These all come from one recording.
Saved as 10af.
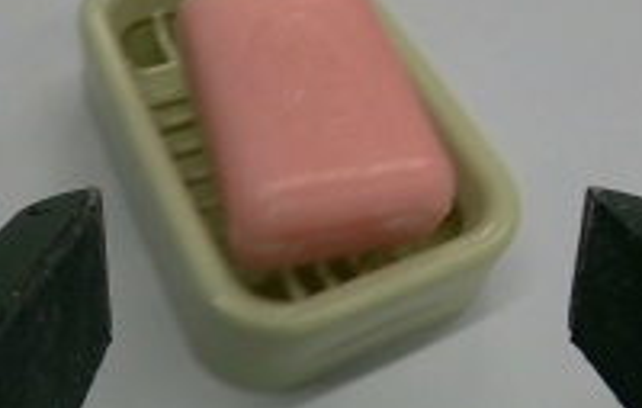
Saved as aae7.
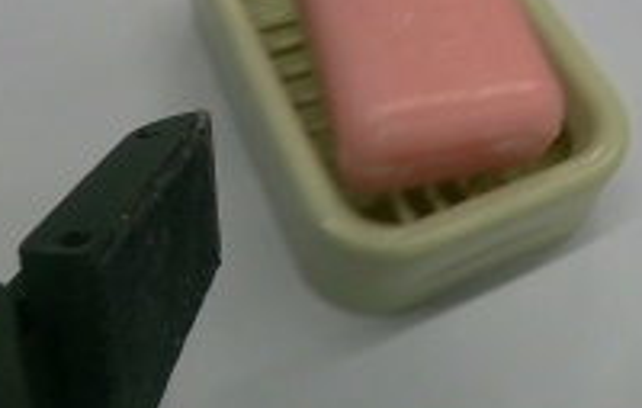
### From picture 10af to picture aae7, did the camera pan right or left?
Left.

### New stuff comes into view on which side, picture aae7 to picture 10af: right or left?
Right.

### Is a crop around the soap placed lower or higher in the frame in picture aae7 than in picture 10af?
Higher.

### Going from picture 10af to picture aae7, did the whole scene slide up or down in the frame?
Up.

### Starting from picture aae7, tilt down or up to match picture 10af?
Up.

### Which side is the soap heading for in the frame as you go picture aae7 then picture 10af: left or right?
Left.

